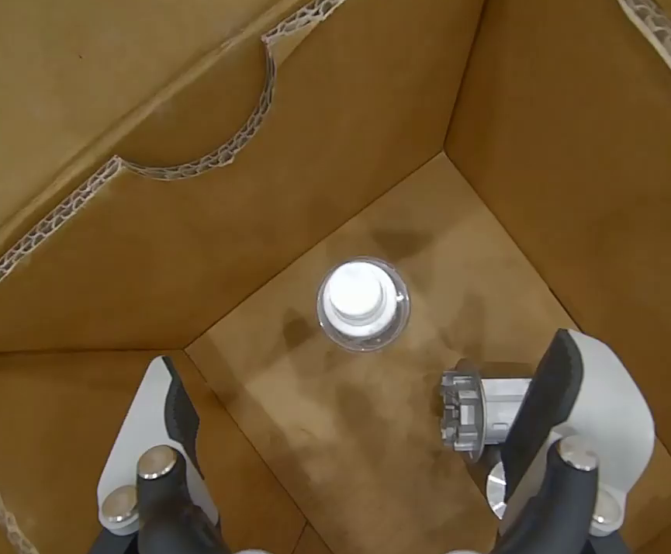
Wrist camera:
From where the picture was taken, the white-capped bottle @ x=363, y=303 is about 247 millimetres away.
Of the cardboard box @ x=590, y=180 and the surface at x=524, y=329, the one sitting further away is the surface at x=524, y=329.
The camera's distance to the surface at x=292, y=517 is greater than its distance to the surface at x=188, y=498 by 145 millimetres.
The vector from the surface at x=470, y=300 to the cardboard box @ x=590, y=180 has a length of 110 millimetres.
The camera sees the surface at x=470, y=300 at a depth of 241 millimetres.
The camera is separated from the surface at x=25, y=226 by 118 millimetres.
